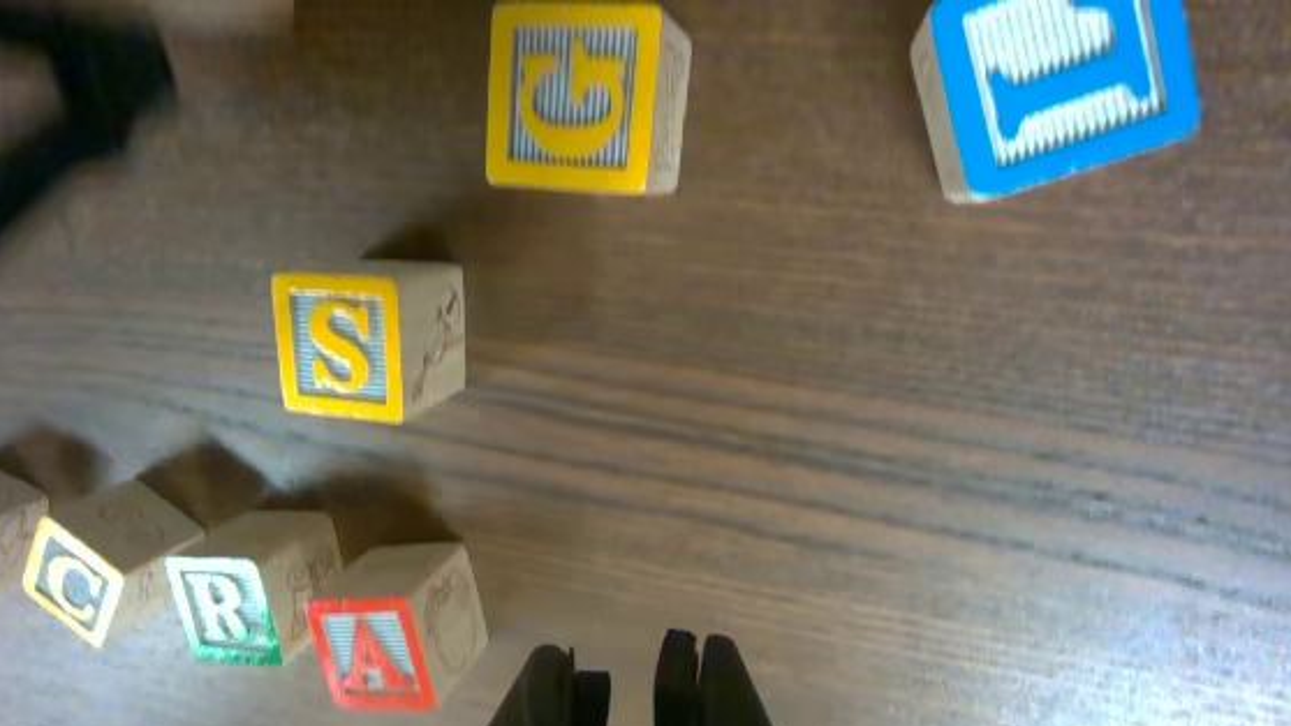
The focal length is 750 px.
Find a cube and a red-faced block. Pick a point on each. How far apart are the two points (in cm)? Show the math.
Cube: pixel (371, 322), depth: about 15.4 cm
Red-faced block: pixel (396, 627), depth: about 17.3 cm
Offset across the image: about 6.8 cm
Depth offset = 17.3 - 15.4 = 1.9 cm
Total distance = sqrt(offset across the image^2 + depth offset^2) = sqrt(6.8^2 + 1.9^2) = 7.1 cm
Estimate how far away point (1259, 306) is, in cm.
13.5
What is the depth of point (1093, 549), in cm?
15.4
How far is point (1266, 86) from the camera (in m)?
0.126
